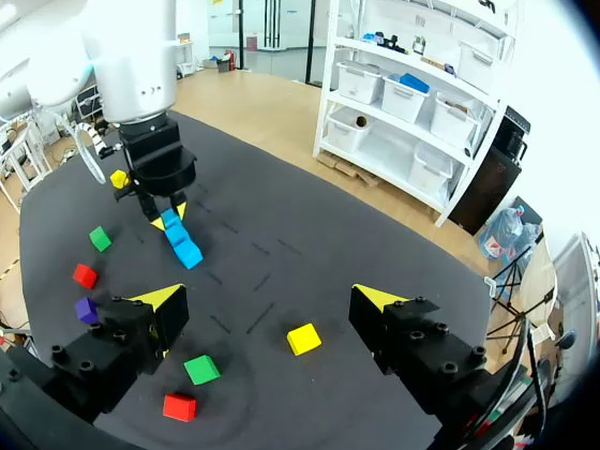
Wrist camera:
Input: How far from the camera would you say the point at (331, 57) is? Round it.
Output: 115 centimetres
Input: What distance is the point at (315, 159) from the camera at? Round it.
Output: 177 centimetres
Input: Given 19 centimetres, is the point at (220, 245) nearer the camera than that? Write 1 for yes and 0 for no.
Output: 0
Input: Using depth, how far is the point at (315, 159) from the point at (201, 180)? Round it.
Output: 144 centimetres
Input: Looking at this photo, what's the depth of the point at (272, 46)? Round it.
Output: 279 centimetres
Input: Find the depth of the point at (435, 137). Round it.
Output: 111 centimetres
